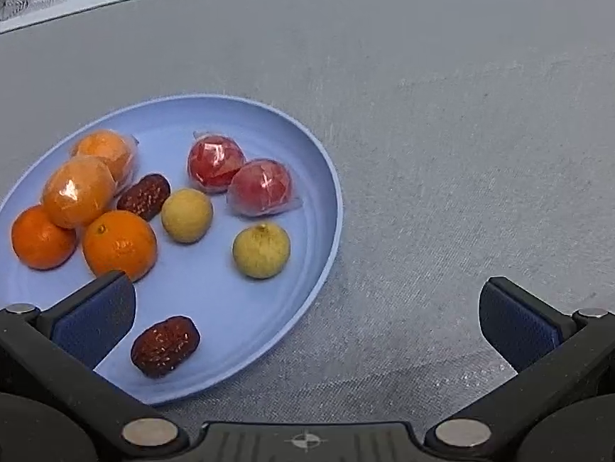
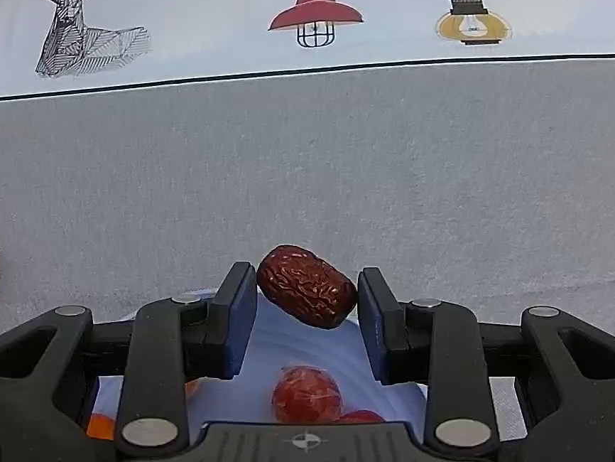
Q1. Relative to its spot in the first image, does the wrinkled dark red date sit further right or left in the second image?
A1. right

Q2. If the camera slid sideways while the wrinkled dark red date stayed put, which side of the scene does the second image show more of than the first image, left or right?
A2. left

